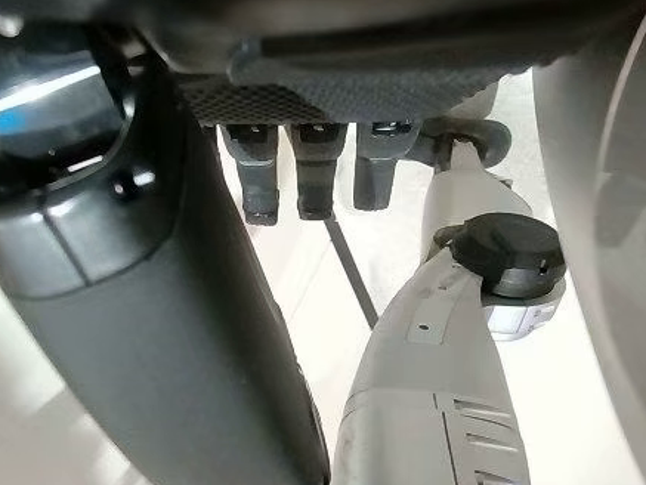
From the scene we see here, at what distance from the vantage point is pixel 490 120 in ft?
2.570

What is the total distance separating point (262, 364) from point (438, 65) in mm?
51

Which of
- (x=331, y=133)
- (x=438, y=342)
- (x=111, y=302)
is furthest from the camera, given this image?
(x=438, y=342)

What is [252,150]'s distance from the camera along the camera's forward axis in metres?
0.156

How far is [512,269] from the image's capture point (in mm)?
402

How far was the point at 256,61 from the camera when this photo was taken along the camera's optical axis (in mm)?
63

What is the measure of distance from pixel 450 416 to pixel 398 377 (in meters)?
0.038

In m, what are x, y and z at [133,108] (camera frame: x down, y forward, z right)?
(-0.015, 0.052, -0.022)

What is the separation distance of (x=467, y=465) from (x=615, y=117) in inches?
7.46

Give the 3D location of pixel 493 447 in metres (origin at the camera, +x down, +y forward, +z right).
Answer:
(0.111, 0.243, 0.091)

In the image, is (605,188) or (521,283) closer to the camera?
(605,188)

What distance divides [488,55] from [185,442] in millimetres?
73

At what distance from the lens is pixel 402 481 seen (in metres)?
0.221

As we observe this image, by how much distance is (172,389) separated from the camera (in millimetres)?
62

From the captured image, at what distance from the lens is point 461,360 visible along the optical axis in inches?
12.00

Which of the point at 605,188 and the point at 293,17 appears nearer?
the point at 293,17

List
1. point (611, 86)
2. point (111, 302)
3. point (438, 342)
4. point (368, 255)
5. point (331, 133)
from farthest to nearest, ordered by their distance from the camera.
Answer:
point (368, 255), point (438, 342), point (331, 133), point (611, 86), point (111, 302)

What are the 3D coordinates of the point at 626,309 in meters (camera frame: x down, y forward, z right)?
(0.018, 0.122, 0.076)

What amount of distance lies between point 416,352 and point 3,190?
288 millimetres

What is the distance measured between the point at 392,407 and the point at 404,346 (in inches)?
2.20

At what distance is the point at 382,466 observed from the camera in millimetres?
229

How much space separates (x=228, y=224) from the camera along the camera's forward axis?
6.3 cm
